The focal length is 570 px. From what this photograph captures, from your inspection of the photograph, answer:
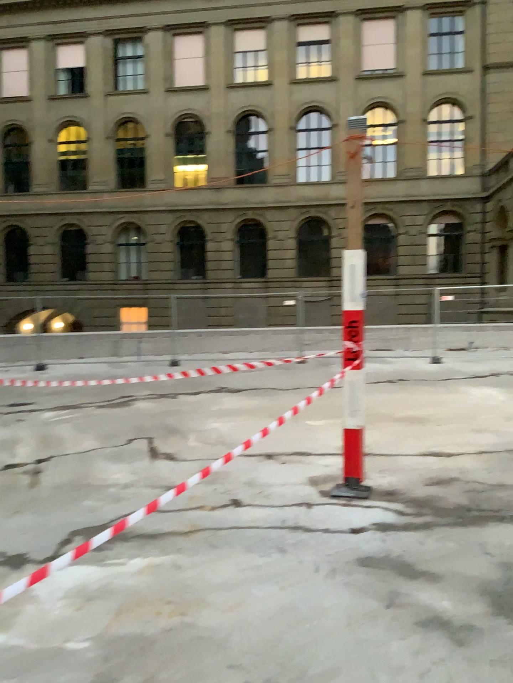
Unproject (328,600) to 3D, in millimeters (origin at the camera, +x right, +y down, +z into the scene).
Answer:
(380, 1386, 2951)

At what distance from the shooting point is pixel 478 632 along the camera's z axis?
263 centimetres

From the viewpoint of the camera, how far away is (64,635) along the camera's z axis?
9.02 ft

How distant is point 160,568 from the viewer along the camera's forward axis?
3.42 meters

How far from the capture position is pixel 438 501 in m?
4.38

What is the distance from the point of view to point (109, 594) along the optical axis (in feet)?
10.3

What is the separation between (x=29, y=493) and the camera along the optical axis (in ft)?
15.5

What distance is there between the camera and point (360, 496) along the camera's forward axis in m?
4.52

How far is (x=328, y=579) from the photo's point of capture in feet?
10.4

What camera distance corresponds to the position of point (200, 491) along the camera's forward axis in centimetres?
477

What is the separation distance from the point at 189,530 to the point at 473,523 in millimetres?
1969

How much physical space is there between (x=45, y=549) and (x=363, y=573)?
6.77 feet

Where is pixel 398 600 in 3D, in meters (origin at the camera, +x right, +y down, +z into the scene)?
(0.73, 1.37, 2.92)

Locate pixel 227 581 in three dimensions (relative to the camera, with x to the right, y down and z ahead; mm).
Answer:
(-160, 1403, 3213)
